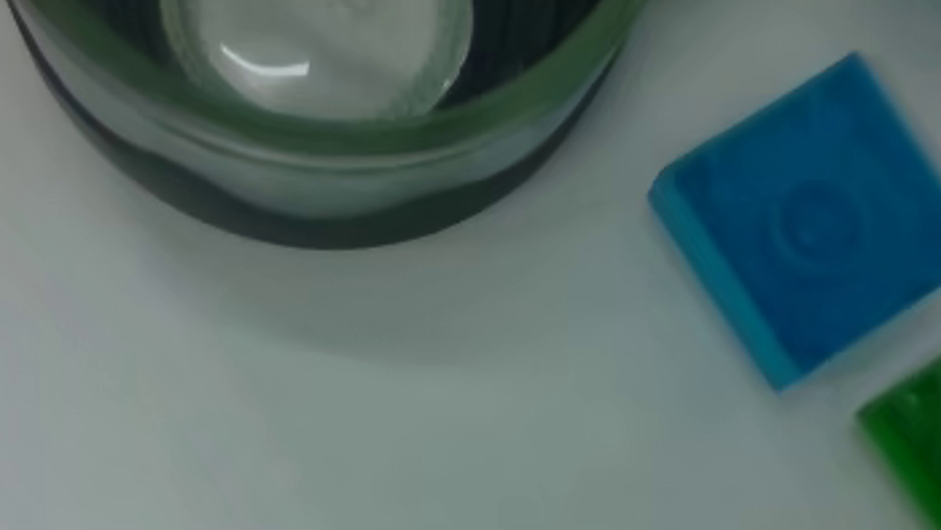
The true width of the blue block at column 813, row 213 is 3.4 cm.
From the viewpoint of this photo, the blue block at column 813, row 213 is 21.0 cm away.
